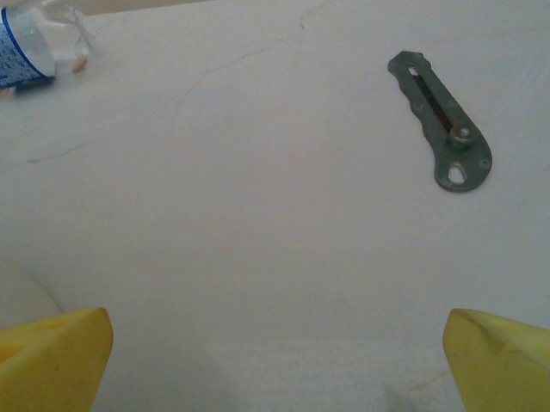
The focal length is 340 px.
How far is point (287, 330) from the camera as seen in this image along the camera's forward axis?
0.517ft

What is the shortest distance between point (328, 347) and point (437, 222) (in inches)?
3.50

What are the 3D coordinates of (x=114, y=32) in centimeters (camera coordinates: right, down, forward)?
(-17.0, -18.5, 35.4)

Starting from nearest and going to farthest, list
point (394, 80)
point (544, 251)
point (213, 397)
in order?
point (213, 397), point (544, 251), point (394, 80)

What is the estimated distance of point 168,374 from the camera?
0.499ft

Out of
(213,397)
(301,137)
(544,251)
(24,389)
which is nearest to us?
(24,389)

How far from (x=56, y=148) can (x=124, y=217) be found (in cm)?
10.0

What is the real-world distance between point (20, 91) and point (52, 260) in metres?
0.205

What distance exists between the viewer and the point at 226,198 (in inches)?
8.12

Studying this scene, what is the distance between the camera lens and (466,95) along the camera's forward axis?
23.4 cm

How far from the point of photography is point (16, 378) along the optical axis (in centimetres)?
6.2

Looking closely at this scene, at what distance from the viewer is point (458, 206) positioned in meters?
0.185

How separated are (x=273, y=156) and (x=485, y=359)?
167mm

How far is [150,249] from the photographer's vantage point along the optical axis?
0.191 metres

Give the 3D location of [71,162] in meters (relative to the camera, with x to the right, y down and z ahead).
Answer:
(-0.147, -0.032, 0.241)

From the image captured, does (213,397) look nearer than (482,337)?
No

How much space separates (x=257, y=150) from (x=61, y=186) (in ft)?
0.448

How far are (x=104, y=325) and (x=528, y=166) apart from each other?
226 mm

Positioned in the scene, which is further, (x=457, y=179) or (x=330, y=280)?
(x=457, y=179)

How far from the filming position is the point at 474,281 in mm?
161

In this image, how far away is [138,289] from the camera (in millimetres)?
178

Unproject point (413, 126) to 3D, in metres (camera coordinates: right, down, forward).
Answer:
(0.092, -0.052, 0.223)

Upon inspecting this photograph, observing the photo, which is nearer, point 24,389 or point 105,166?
point 24,389
